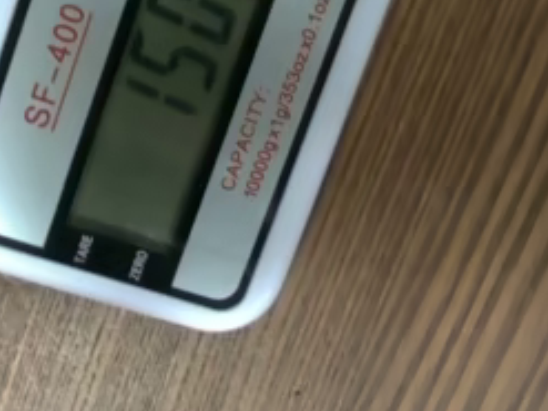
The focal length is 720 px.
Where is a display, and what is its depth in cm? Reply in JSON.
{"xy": [143, 172], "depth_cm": 13.2}
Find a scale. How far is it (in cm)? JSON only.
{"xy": [58, 103], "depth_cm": 12.7}
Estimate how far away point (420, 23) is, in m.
0.149
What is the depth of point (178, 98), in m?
0.130
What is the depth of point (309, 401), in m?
0.159
